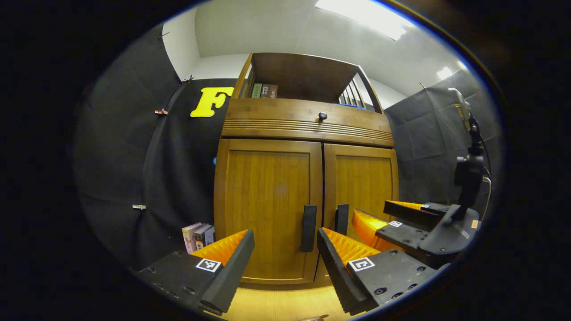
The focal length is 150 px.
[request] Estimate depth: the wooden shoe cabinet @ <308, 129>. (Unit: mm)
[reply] 387
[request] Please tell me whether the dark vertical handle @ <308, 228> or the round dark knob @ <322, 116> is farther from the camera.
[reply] round dark knob
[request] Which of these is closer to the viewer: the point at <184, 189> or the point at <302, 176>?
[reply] point at <302, 176>
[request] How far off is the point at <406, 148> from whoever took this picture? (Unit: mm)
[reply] 833
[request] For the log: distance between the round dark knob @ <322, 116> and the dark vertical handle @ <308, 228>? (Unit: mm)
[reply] 338
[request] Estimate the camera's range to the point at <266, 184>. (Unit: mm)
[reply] 352
